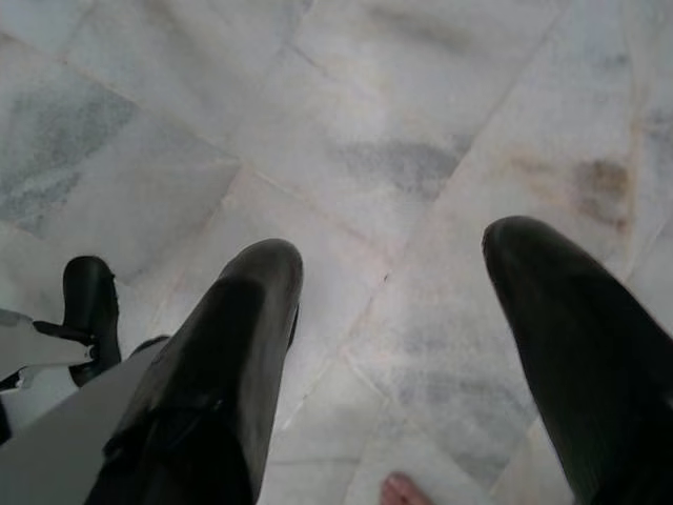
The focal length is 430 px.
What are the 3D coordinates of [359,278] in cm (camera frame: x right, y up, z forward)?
(3.2, -4.4, 64.9)

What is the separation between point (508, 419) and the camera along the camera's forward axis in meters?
0.655

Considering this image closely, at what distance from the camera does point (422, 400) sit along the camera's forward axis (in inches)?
25.57

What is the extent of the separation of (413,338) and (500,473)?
25.0cm

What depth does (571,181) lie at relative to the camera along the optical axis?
2.183ft

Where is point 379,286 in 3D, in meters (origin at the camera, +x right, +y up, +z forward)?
(0.063, -0.057, 0.649)

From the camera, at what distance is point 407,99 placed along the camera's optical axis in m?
0.648

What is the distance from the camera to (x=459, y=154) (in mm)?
653

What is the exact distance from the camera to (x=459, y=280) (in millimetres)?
655

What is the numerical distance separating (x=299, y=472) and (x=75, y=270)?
1.482 feet

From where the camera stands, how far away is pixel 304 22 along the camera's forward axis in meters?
0.640

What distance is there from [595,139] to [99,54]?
2.541 ft

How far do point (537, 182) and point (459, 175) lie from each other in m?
0.127

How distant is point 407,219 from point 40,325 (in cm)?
51.5

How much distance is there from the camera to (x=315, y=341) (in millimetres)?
645

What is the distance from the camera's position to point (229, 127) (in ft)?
2.094

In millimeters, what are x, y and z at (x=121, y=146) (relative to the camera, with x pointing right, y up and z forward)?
(-325, 154, 633)

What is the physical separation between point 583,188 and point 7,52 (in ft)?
2.945
